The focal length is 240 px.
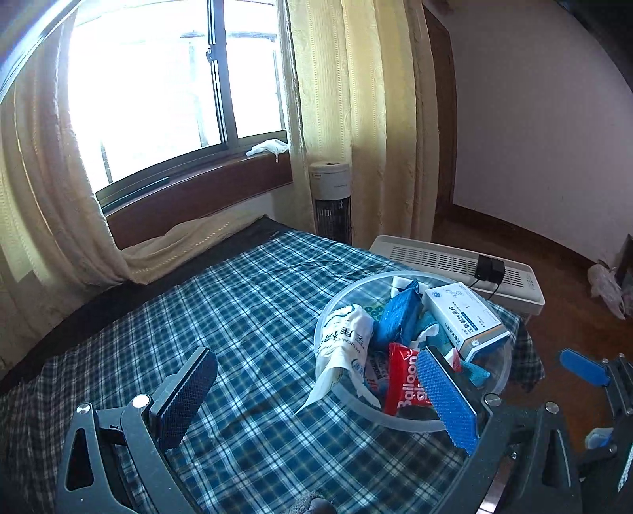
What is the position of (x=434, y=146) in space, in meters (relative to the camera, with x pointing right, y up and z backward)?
(0.614, 0.689, -1.038)

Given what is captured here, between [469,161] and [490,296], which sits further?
[469,161]

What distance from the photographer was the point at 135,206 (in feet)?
1.371

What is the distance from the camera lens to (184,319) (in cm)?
33.9

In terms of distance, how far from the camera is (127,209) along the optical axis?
40.5 cm

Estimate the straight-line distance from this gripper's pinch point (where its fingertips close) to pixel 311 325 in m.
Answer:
0.181

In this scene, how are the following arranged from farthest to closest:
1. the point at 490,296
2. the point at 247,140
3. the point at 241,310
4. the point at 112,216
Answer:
1. the point at 247,140
2. the point at 490,296
3. the point at 112,216
4. the point at 241,310

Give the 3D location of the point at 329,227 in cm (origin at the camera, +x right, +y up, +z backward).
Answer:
(3.5, 15.1, -72.6)

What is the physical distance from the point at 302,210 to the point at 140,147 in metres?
0.529

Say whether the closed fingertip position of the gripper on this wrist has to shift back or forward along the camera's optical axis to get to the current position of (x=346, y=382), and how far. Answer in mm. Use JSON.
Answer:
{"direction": "forward", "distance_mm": 79}

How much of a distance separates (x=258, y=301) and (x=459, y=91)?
258.3 centimetres

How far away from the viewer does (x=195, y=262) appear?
1.580ft

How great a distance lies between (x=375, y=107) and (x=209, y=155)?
603 millimetres

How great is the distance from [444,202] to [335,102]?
190.5 centimetres

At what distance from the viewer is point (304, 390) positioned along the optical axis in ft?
0.770

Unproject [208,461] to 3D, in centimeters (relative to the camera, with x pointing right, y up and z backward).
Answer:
(-10.6, -17.7, -16.8)

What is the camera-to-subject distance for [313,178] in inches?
24.72

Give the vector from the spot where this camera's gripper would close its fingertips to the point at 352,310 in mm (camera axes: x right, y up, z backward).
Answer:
(34, 3, -105)

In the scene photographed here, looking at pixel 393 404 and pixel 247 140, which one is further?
pixel 247 140

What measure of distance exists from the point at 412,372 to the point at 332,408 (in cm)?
8.8

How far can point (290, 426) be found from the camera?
203mm

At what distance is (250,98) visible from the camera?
60.8 centimetres

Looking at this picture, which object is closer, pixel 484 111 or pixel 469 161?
pixel 484 111

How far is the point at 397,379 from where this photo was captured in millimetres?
182

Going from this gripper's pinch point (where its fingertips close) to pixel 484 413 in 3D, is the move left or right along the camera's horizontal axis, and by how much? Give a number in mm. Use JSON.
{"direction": "right", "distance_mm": 55}

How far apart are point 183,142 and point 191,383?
2.440ft

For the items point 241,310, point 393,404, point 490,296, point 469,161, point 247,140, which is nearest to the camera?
point 393,404
